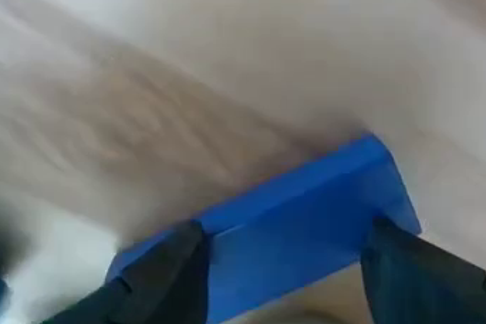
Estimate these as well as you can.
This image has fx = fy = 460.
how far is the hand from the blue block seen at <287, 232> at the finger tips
approx. 0.2 inches
